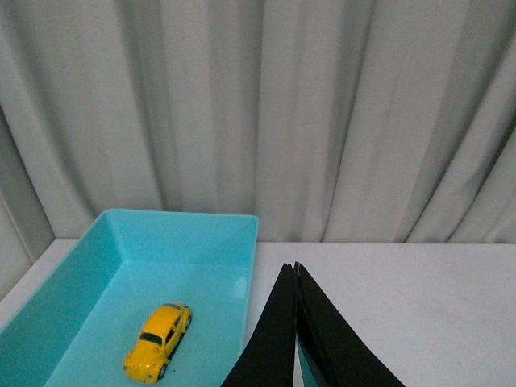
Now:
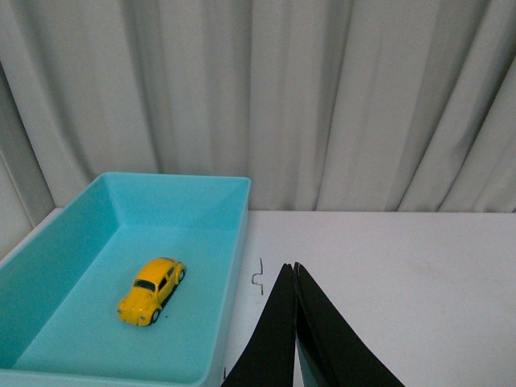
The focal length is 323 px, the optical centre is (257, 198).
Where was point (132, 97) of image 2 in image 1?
[135, 135]
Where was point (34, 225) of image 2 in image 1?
[33, 260]
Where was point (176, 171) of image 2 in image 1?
[181, 204]
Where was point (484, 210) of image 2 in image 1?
[495, 241]
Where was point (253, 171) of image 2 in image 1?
[260, 204]
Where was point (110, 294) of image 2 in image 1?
[115, 343]
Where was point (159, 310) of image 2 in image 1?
[166, 364]
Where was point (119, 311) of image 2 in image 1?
[125, 368]
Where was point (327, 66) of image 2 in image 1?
[339, 102]
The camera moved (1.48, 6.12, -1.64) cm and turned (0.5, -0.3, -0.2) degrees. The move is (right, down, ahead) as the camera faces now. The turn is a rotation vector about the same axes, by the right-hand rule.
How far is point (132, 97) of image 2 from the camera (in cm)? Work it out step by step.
Match in image 1: (135, 135)
Lens distortion: small
Without the rotation = (135, 135) rotated by (-0.5, 0.3, 0.2) degrees = (137, 138)
Shift in y = 138 - 97 = 41 px
Pixels from centre = 138 - 198 = -60 px
Depth = (focal length · move down - pixels from centre · move ahead) / shift = (323 · 6.12 - (-60) · (-1.64)) / 41 = (1976.76 - 98.4) / 41 = 1878.36 / 41 = 45.8 cm
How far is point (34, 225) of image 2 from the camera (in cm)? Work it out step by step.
Match in image 1: (33, 260)
Lens distortion: small
Without the rotation = (33, 260) rotated by (-0.5, 0.3, 0.2) degrees = (35, 262)
Shift in y = 262 - 225 = 37 px
Pixels from centre = 262 - 198 = 64 px
Depth = (focal length · move down - pixels from centre · move ahead) / shift = (323 · 6.12 - 64 · (-1.64)) / 37 = (1976.76 - (-104.96)) / 37 = 2081.72 / 37 = 56.3 cm
